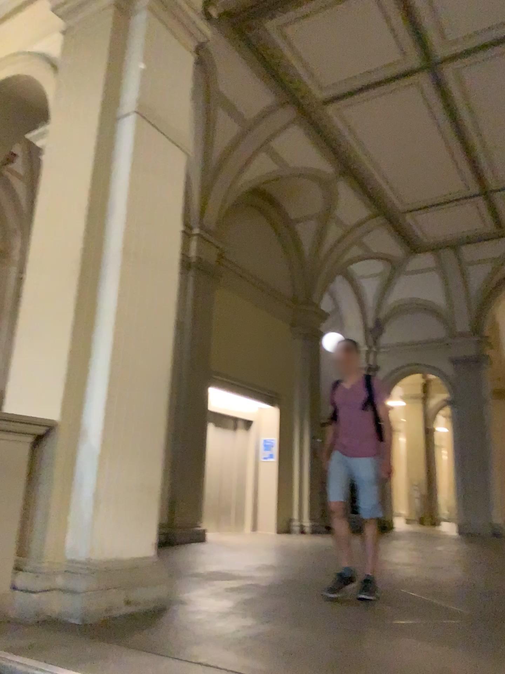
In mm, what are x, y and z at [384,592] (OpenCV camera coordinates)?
(923, 1820, 3982)

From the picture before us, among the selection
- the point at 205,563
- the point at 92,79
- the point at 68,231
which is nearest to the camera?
the point at 68,231

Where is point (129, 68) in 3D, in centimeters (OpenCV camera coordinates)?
(-87, -186, 393)

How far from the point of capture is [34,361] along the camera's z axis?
3.43 m

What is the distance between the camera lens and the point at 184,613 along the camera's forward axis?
3.08m

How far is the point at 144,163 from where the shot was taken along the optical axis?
3.83m

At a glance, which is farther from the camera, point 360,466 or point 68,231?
point 360,466

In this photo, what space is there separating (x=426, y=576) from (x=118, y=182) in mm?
3997

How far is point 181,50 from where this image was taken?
432 centimetres

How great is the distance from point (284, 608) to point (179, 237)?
8.34ft

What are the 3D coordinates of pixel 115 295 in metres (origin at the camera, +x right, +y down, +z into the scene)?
(-0.86, -0.25, 3.52)

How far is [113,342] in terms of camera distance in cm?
346

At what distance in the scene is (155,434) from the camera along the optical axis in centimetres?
351

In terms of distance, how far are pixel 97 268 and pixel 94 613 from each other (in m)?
1.97

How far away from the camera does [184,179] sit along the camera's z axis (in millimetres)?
4262

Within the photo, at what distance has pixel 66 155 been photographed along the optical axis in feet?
12.6

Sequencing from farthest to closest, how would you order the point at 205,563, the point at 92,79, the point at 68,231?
the point at 205,563 > the point at 92,79 > the point at 68,231

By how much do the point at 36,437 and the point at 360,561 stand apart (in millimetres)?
2443

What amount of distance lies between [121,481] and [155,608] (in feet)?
2.36

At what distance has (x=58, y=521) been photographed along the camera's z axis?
10.1 feet

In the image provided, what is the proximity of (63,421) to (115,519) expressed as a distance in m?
0.64

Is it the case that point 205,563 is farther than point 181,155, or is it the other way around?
point 205,563
